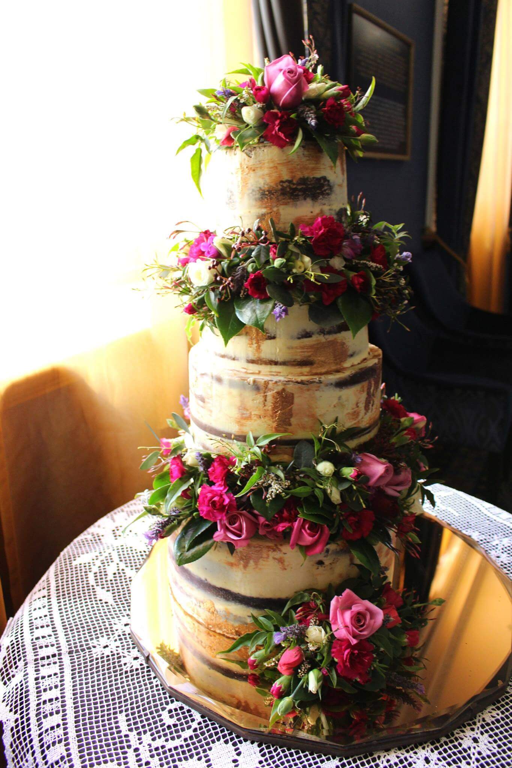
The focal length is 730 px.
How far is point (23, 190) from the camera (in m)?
1.054
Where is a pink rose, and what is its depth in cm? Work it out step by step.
Location: (286, 82)
Edge pixels: (279, 57), (292, 108)
Apparent size = √((292 - 279)² + (108 - 57)²) = 53 px
True size ≈ 5.1 cm
Depth = focal length · true size / apparent size = 730 · 5.1 / 53 = 70.2 cm
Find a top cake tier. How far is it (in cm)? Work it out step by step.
Location: (274, 186)
Edge pixels: (205, 190), (346, 181)
Apparent size = √((346 - 205)² + (190 - 181)²) = 141 px
True size ≈ 14.2 cm
Depth = focal length · true size / apparent size = 730 · 14.2 / 141 = 73.5 cm
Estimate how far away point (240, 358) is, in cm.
76.6
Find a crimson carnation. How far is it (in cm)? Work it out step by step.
Location: (353, 659)
Edge pixels: (339, 640), (368, 681)
Apparent size = √((368 - 339)² + (681 - 640)²) = 50 px
True size ≈ 4.8 cm
Depth = focal length · true size / apparent size = 730 · 4.8 / 50 = 70.1 cm
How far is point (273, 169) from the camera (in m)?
0.724
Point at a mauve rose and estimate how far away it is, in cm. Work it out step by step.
Location: (354, 617)
Edge pixels: (331, 606), (377, 628)
Apparent size = √((377 - 331)² + (628 - 606)²) = 51 px
True size ≈ 5.1 cm
Depth = focal length · true size / apparent size = 730 · 5.1 / 51 = 73.0 cm
